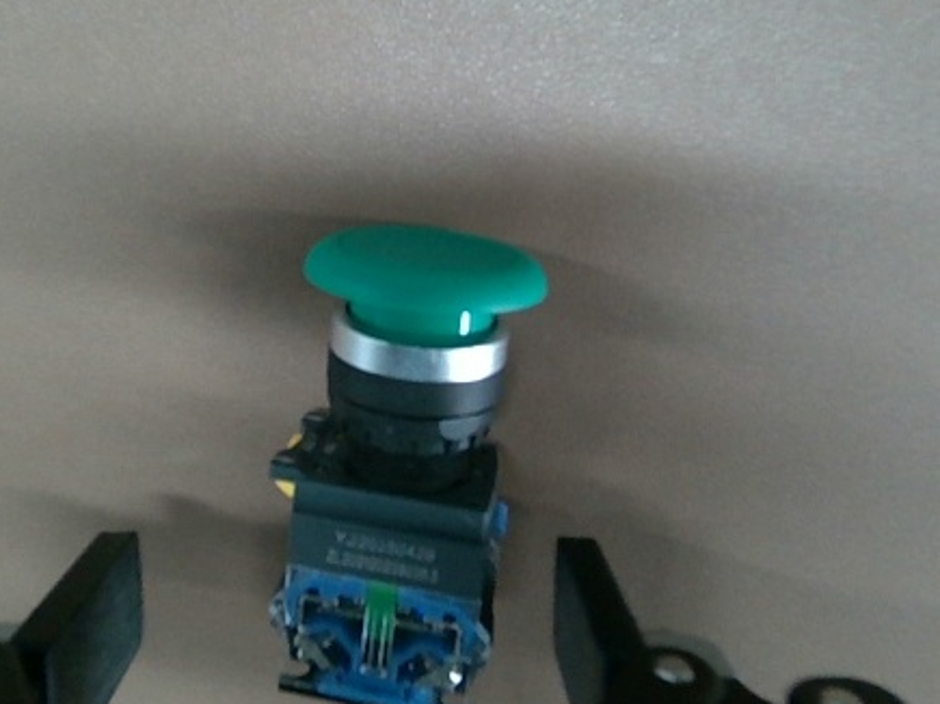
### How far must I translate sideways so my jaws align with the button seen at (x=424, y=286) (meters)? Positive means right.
+0.013

